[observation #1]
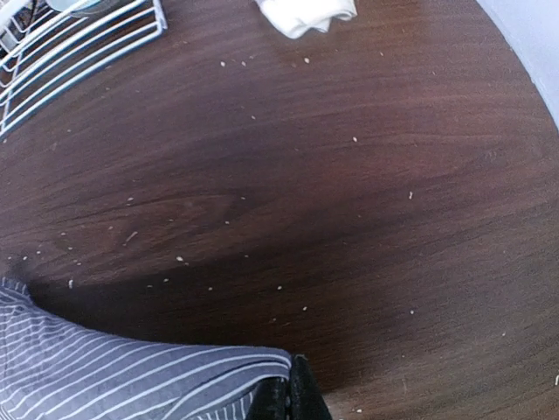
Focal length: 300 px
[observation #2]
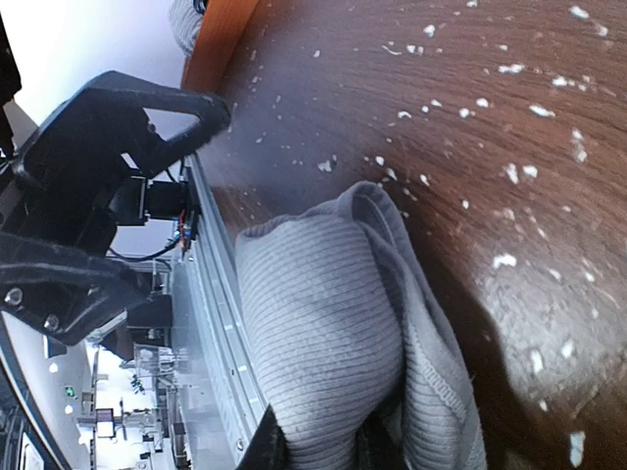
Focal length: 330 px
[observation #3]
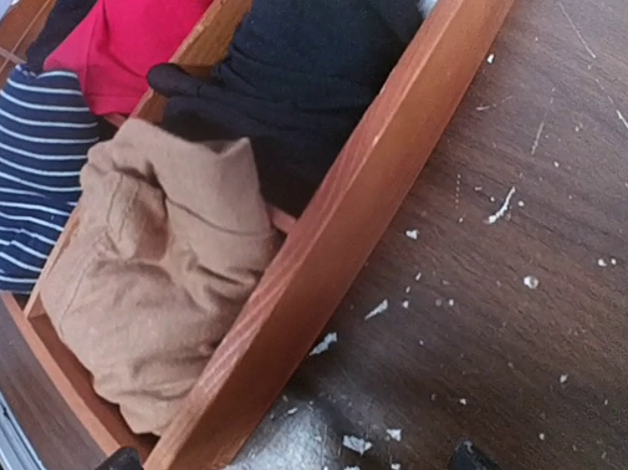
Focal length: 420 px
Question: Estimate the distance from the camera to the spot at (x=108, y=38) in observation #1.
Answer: roughly 22.9cm

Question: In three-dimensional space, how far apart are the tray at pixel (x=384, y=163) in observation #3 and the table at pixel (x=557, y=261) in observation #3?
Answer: roughly 7.0cm

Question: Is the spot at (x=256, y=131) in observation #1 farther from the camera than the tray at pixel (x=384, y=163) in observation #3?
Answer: yes

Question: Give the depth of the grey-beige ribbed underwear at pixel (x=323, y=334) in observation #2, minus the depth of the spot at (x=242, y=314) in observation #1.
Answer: -8.5cm

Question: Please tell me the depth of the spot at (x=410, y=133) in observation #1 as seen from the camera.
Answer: roughly 17.1cm

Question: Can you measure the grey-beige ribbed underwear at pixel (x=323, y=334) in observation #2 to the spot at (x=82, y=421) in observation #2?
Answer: roughly 393.8cm

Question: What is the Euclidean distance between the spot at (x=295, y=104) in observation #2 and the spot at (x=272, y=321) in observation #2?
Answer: roughly 13.6cm

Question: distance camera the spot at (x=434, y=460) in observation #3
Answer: roughly 12.4cm

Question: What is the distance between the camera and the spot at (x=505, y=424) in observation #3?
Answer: roughly 12.0cm

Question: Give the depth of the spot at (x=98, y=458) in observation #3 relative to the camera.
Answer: roughly 16.6cm

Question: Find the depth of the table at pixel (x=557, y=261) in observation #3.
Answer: roughly 12.8cm

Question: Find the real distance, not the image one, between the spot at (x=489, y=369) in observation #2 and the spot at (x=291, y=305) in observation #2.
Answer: roughly 5.1cm

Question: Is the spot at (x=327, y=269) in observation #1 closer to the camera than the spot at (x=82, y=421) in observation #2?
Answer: yes

